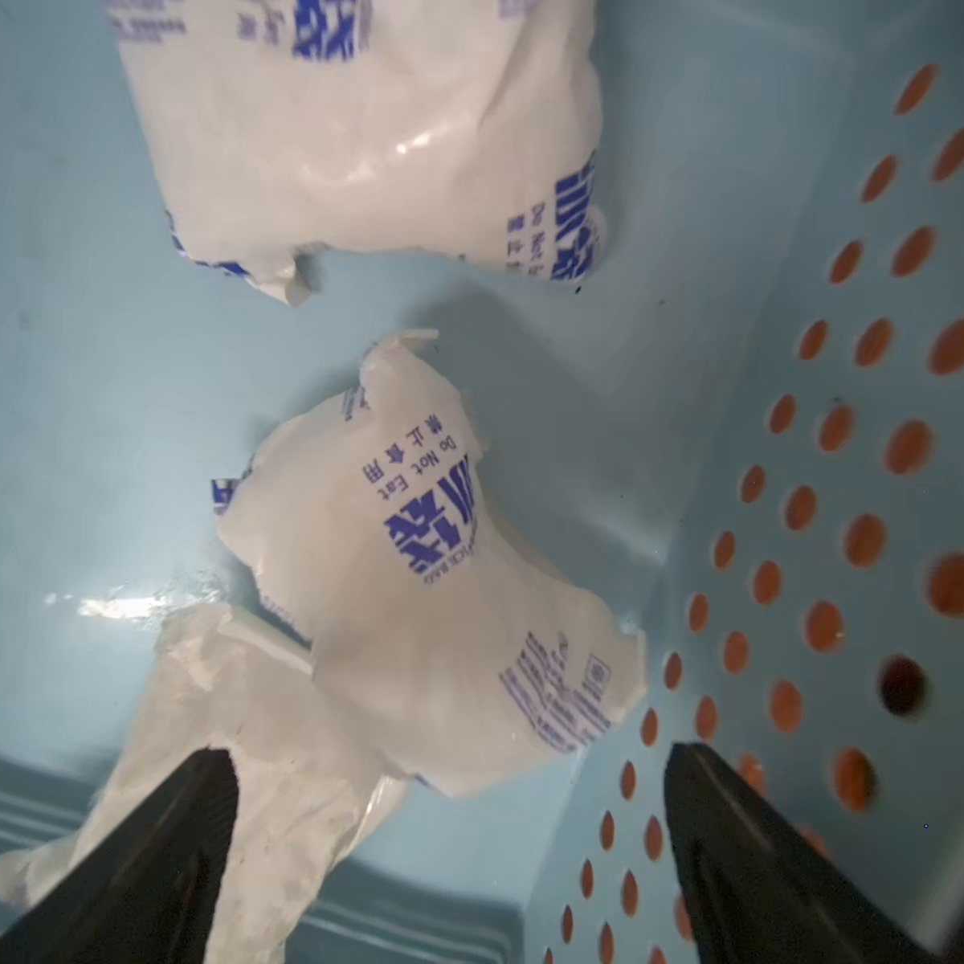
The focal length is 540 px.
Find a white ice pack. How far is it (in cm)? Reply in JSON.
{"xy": [358, 125], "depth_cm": 8.7}
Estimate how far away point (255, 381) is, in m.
0.135
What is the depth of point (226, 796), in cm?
8.9
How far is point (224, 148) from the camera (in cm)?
9.4
